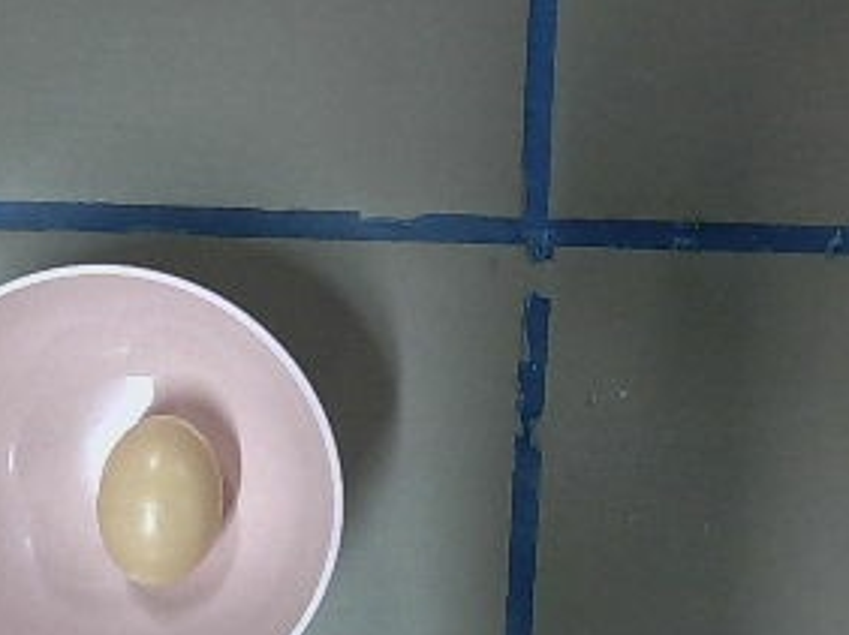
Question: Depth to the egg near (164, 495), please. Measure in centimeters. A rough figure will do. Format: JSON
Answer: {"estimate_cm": 47}

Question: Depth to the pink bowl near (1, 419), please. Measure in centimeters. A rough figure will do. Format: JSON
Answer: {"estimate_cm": 49}

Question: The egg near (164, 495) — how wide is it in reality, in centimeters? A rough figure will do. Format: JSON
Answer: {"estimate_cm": 4}

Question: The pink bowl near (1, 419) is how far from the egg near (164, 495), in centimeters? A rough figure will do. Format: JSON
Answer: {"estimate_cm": 7}

